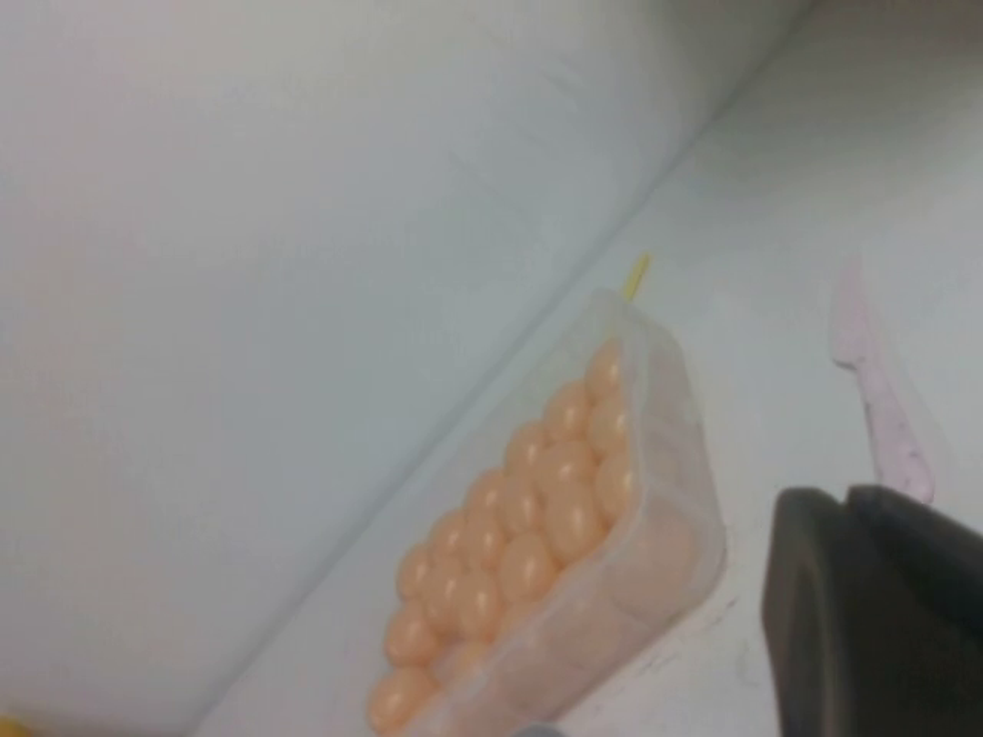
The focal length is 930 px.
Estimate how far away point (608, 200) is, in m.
0.768
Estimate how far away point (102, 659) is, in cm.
103.4
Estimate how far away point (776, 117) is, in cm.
65.4
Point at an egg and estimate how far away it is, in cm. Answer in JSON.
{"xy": [527, 444], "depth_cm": 61.1}
